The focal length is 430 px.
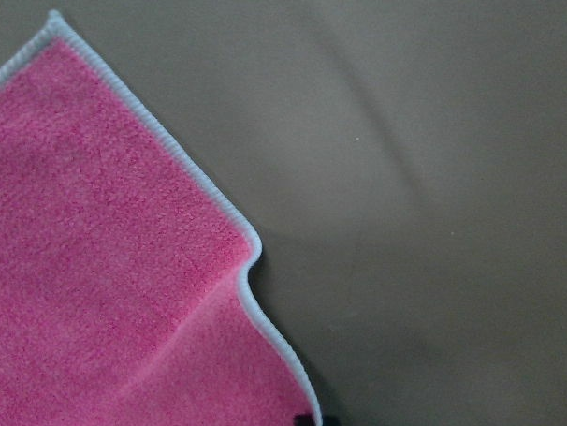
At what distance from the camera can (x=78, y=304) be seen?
0.22m

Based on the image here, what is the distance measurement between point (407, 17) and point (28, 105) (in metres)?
0.17

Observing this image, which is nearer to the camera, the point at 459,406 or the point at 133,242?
the point at 133,242

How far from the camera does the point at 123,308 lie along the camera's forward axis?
22.1 centimetres

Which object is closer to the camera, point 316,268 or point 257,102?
point 257,102

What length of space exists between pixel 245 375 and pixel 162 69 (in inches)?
5.68

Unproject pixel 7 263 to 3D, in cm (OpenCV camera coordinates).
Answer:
(-13.7, 2.5, 21.3)

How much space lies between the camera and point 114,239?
0.21 m

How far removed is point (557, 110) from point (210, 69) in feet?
0.53

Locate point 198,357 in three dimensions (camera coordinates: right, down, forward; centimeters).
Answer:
(-4.0, 6.8, 20.5)

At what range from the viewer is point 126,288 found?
219 millimetres

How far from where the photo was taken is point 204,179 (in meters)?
0.21

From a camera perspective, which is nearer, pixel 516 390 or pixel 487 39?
pixel 487 39

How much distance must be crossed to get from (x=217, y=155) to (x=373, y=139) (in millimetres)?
74

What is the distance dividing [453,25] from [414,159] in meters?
0.06

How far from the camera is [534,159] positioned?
208 millimetres

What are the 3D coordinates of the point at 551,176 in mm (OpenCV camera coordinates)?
(130, -18, 210)

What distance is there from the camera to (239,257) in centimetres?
21.5

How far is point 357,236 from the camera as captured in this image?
21.6cm

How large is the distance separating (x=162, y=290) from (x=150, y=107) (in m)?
0.09

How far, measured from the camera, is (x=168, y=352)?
8.34 inches
